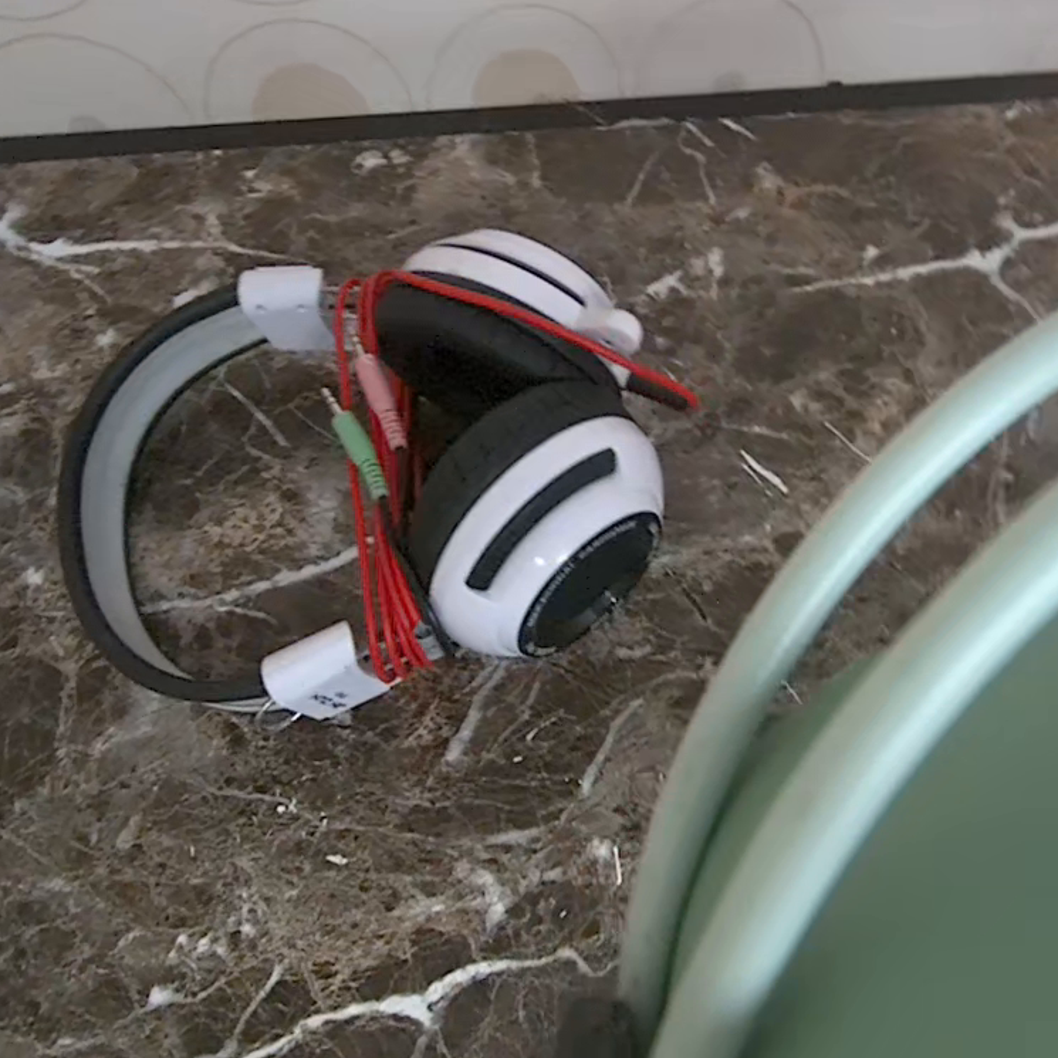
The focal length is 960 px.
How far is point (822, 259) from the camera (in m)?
0.464
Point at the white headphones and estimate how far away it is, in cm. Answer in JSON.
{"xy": [506, 537], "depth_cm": 30.6}
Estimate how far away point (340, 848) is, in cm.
35.3
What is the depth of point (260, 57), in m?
0.470
